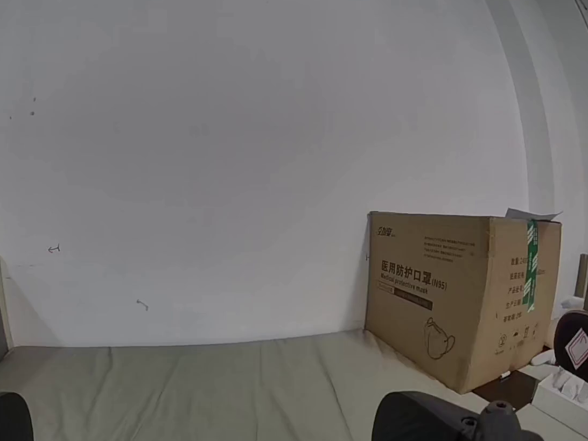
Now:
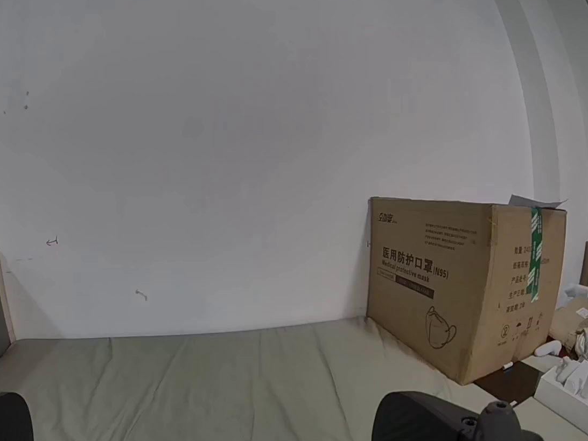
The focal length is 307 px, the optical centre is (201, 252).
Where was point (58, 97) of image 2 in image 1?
[65, 104]
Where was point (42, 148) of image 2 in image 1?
[47, 155]
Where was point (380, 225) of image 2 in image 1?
[379, 239]
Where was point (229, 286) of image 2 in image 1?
[229, 297]
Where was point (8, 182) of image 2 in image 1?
[12, 187]
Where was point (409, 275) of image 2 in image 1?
[407, 287]
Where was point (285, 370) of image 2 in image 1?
[286, 380]
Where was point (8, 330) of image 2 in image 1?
[6, 336]
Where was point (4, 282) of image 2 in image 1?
[3, 288]
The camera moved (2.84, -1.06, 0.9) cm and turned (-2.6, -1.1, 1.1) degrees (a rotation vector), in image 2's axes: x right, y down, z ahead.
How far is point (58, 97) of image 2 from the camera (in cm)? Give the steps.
In image 1: (65, 104)
Lens distortion: too large to triangulate
Depth by eye ≈ 99.4 cm
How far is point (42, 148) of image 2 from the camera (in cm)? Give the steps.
In image 1: (47, 155)
Lens distortion: too large to triangulate
Depth by eye ≈ 102.4 cm
